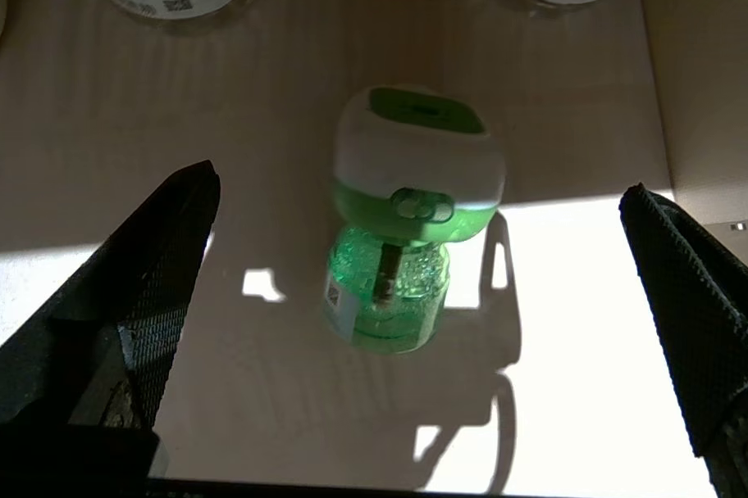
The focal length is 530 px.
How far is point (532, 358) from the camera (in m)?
0.236
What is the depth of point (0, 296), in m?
0.217
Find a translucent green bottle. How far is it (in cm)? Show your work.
Pixel: (389, 278)
Opposite edges: (327, 281), (443, 304)
Apparent size = √((443 - 327)² + (304 - 281)²) = 118 px
True size ≈ 4.1 cm
Depth = focal length × true size / apparent size = 530 × 4.1 / 118 = 18.4 cm
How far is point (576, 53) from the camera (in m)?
0.245
